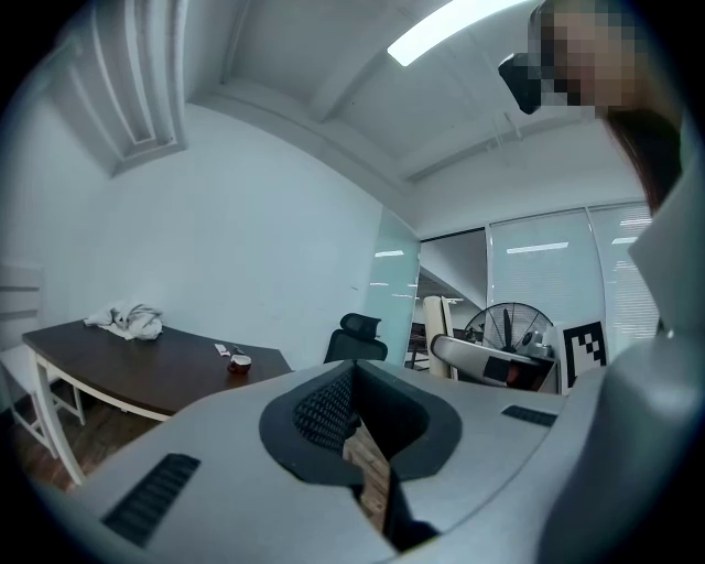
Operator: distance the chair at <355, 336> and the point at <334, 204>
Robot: 1.42 m
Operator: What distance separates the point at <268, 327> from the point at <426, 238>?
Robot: 2.64 m
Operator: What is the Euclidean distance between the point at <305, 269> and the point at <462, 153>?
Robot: 3.37 m
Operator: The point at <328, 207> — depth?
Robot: 1.72 m
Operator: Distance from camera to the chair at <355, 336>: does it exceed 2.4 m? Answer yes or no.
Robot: no
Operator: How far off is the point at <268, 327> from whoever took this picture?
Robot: 1.27 m
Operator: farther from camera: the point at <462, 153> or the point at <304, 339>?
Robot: the point at <462, 153>
